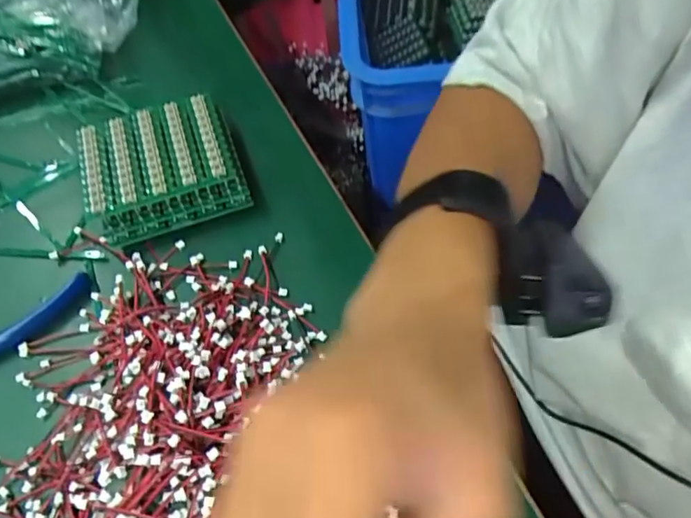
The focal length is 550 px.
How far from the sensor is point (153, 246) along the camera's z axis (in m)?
0.335

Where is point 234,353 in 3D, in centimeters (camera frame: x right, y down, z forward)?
(-5.4, 4.6, 26.7)

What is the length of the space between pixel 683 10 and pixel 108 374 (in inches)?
12.55

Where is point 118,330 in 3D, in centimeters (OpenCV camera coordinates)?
(-12.3, 3.9, 29.9)

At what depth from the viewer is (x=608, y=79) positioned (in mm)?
258

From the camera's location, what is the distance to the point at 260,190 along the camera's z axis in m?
0.349

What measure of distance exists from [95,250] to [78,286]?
0.027m

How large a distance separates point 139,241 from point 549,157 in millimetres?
251

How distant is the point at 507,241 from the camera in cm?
23.4

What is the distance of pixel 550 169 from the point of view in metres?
0.334

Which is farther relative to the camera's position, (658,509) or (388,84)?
(388,84)

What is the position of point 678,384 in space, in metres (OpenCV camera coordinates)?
(0.185, 0.070, 0.301)

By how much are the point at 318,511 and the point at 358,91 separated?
1.418 feet

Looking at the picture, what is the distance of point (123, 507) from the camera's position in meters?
0.245

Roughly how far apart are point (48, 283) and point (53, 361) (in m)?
0.060

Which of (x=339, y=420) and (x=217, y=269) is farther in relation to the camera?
(x=217, y=269)

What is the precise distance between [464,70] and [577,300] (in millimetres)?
153

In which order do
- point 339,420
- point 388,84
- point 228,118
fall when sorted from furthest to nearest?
point 388,84 > point 228,118 > point 339,420

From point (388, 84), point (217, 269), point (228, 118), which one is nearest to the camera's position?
point (217, 269)

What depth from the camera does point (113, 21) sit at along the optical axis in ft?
1.447

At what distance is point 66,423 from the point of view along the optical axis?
27.6 centimetres

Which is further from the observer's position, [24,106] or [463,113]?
[24,106]

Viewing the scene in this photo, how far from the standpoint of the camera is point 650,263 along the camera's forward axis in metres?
0.289
